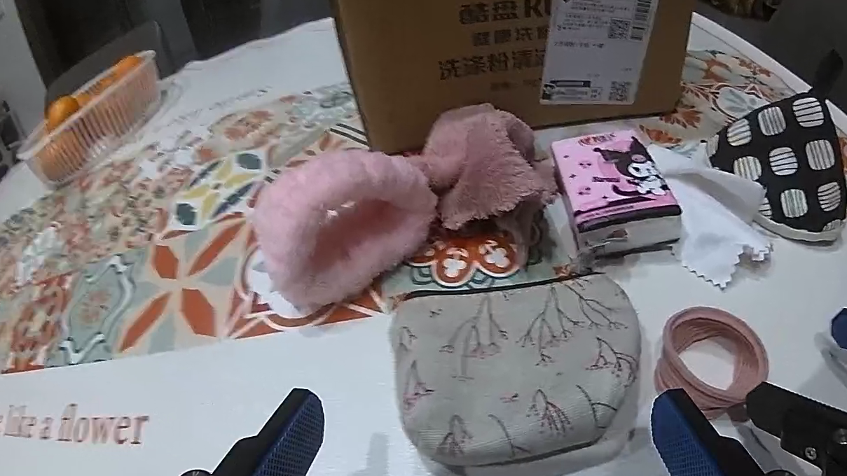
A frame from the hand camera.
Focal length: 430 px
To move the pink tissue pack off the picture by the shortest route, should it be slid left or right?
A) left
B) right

B) right

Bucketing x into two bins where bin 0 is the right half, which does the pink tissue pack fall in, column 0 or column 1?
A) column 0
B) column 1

A) column 0

